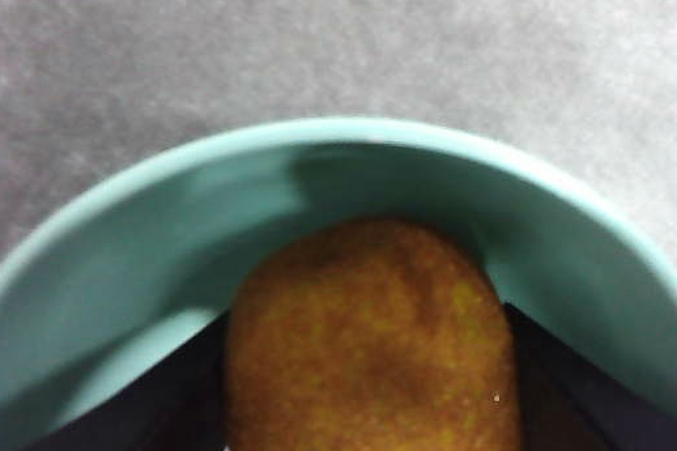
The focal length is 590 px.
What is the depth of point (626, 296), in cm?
9.5
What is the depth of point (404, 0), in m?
0.129
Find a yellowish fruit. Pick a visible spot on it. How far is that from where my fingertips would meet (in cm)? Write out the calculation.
Where the fingertips would meet: pixel (378, 324), depth ≈ 12.3 cm
Yellowish fruit: pixel (374, 371), depth ≈ 8.9 cm
Ahead = object depth - fingertip depth = 8.9 - 12.3 = -3.4 cm
Right of the fingertips ≈ -0.1 cm
Down from the fingertips ≈ -0.1 cm
Total distance = √(ahead² + right² + down²) = √((-3.4)² + (-0.1)² + (-0.1)²) = 3.4 cm
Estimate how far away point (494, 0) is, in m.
0.129
